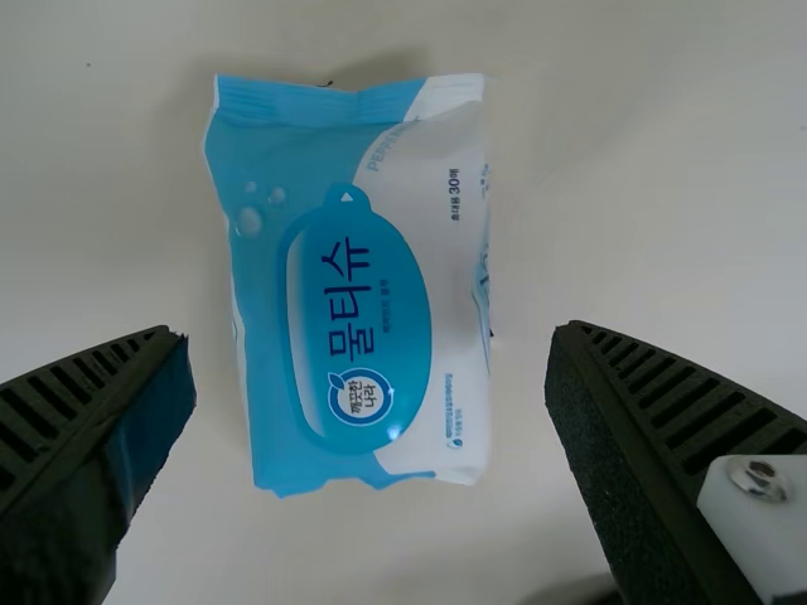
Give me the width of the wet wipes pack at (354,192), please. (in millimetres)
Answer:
I'd estimate 71 mm.
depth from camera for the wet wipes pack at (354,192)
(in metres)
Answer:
0.13 m.
